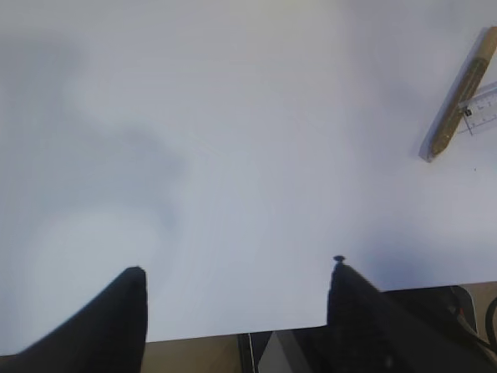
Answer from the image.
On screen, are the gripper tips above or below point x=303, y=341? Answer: above
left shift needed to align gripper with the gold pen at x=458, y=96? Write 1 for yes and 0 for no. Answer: 0
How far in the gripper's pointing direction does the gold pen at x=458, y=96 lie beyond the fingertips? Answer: 25.9 cm
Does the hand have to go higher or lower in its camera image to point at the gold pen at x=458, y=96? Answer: up
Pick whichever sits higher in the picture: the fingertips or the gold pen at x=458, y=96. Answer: the gold pen at x=458, y=96
